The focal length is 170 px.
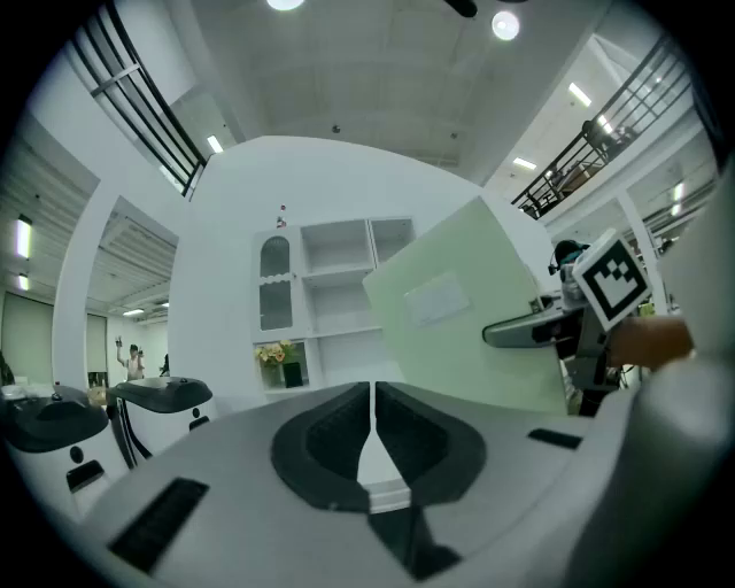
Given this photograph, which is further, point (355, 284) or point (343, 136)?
point (343, 136)

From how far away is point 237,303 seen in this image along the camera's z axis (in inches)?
41.75

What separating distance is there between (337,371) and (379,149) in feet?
6.926

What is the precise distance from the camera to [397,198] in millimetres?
1358

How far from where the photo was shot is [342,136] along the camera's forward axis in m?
3.150

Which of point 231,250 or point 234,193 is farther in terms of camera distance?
point 234,193

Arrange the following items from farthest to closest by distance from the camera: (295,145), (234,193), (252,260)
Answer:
(295,145), (234,193), (252,260)

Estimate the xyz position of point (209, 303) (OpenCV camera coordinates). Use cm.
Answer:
(-121.0, 7.3, 104.3)

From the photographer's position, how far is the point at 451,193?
1433mm

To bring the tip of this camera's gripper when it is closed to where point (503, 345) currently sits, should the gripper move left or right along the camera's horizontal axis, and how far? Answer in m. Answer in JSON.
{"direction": "right", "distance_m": 0.144}

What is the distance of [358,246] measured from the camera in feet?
3.929

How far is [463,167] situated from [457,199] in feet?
12.517

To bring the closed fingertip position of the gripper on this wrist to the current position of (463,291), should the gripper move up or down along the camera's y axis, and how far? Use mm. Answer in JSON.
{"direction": "up", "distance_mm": 57}

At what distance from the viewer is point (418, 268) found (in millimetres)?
242

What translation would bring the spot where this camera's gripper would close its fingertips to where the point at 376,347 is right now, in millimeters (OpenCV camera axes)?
(38, 282, 950)

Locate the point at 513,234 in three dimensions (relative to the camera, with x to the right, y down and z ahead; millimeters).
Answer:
(1456, -597, 1389)

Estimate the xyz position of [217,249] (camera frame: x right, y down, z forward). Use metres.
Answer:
(-1.255, -0.369, 1.147)

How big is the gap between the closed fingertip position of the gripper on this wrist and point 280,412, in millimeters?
67

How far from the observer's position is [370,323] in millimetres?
1081

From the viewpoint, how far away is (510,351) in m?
0.165

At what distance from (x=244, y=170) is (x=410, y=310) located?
88.54 inches

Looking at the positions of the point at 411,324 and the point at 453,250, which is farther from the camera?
the point at 411,324

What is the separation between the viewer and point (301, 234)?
0.971 meters

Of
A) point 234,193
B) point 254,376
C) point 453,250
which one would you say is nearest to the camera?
point 453,250

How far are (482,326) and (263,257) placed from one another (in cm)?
104.0

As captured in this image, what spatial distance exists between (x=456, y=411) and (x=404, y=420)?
1.03 inches

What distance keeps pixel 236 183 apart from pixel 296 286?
5.100 feet
